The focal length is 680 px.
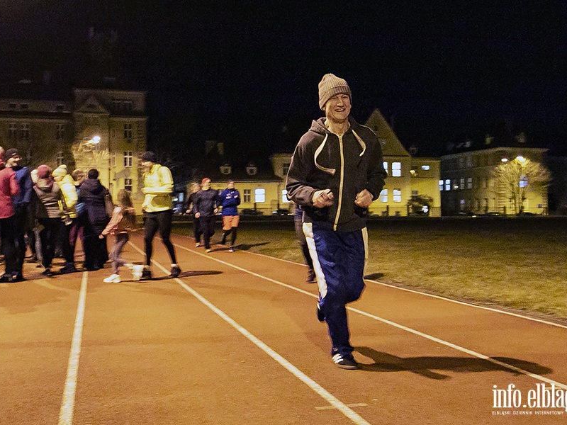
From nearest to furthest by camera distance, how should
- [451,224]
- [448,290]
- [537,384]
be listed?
[537,384] < [448,290] < [451,224]

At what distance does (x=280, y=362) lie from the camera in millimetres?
6090

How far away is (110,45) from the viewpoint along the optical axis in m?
77.7

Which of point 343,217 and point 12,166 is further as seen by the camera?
point 12,166

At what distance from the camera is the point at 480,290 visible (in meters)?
11.1

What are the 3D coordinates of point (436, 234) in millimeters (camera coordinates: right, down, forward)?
(6676, 972, 29370)

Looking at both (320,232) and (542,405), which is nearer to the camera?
(542,405)

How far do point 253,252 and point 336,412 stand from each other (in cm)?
1497

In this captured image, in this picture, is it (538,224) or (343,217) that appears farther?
(538,224)

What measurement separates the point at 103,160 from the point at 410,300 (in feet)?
209

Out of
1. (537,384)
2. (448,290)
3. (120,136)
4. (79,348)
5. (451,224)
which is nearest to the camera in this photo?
(537,384)

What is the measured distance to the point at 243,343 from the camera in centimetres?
688

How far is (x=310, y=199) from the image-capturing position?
568 cm

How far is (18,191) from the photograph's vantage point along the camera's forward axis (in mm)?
11726

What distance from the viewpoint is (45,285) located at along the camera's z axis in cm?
1161

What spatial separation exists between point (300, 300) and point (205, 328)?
7.94ft

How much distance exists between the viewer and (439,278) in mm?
12983

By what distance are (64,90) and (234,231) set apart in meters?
61.9

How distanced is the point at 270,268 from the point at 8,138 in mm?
63688

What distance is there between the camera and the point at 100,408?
15.6 ft

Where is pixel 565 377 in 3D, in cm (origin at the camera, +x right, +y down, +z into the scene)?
(232, 136, 557)

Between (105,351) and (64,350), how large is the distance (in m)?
0.43

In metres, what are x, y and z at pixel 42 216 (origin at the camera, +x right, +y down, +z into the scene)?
(-4.70, 0.08, 13.22)
